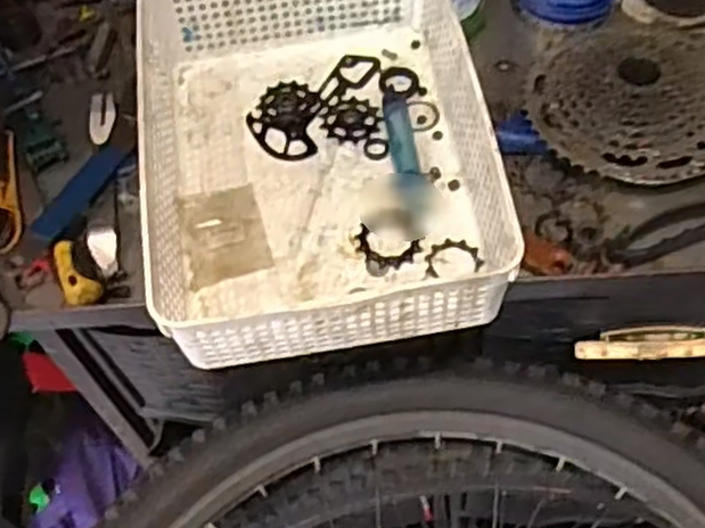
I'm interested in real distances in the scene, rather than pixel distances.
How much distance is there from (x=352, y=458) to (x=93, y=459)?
0.62 m

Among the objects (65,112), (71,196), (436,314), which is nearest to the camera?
(436,314)

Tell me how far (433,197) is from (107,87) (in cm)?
34.3

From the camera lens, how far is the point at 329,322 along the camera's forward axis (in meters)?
0.54

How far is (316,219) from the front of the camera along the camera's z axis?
2.110ft

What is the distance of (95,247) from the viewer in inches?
26.12

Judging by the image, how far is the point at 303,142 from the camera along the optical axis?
683 millimetres

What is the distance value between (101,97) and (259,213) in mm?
215

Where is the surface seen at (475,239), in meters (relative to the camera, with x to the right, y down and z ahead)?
(0.093, -0.018, 0.620)

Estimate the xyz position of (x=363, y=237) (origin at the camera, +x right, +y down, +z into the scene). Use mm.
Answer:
(9, -20, 633)

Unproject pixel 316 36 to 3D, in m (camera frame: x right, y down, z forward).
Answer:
(-0.032, -0.199, 0.735)

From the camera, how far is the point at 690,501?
0.64 metres

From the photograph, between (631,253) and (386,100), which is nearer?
(631,253)

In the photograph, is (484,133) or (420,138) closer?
(484,133)

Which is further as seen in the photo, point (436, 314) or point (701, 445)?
point (701, 445)

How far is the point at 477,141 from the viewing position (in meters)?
0.60

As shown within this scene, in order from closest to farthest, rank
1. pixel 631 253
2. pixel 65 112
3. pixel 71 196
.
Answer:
pixel 631 253, pixel 71 196, pixel 65 112

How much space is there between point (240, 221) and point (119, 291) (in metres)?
0.11

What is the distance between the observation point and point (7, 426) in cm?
119.9

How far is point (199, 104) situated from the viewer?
715 millimetres

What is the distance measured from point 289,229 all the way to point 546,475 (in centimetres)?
31.4

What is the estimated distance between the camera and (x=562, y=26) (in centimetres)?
78.2

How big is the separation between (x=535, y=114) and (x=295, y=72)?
0.688ft
